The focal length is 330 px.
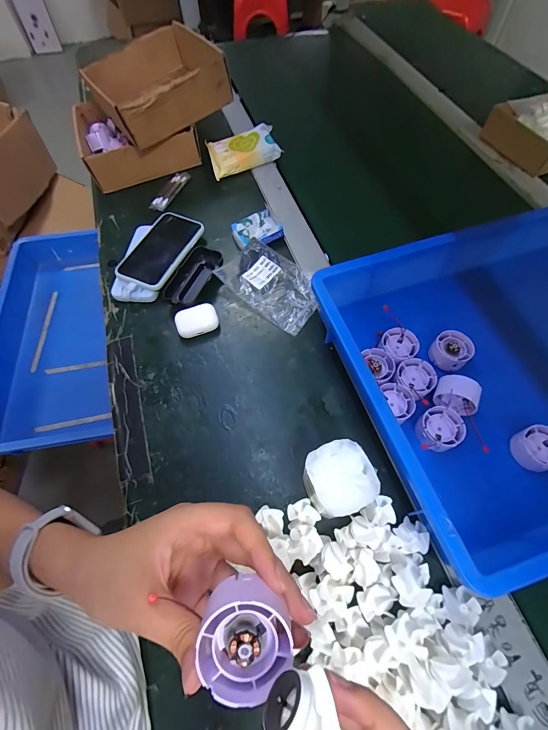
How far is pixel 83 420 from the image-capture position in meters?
0.701

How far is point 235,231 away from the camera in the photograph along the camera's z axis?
1.796 ft

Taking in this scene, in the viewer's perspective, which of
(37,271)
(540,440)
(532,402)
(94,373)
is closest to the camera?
(540,440)

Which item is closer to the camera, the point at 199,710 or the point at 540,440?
the point at 199,710

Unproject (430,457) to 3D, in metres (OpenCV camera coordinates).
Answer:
(0.178, 0.105, 0.380)

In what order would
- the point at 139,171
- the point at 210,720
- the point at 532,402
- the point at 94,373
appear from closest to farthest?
the point at 210,720, the point at 532,402, the point at 139,171, the point at 94,373

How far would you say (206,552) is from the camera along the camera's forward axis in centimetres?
21.7

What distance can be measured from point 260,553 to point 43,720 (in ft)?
0.873

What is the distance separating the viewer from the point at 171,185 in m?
0.630

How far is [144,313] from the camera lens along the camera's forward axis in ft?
1.673

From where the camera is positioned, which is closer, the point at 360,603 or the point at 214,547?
the point at 214,547

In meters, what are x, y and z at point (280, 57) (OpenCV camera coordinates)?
(0.019, -0.921, 1.000)

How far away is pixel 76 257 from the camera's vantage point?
2.993 ft

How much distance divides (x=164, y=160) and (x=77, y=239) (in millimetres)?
399

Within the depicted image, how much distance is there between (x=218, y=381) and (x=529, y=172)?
27.15 inches

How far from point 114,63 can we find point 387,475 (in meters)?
0.849

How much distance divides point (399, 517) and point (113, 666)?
0.358 m

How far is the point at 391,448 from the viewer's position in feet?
1.280

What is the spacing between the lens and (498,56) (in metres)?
1.506

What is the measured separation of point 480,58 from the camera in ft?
4.958

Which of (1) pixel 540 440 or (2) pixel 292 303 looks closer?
(1) pixel 540 440

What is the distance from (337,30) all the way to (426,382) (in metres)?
1.263

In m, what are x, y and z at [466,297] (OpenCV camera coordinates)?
(0.289, -0.101, 0.501)
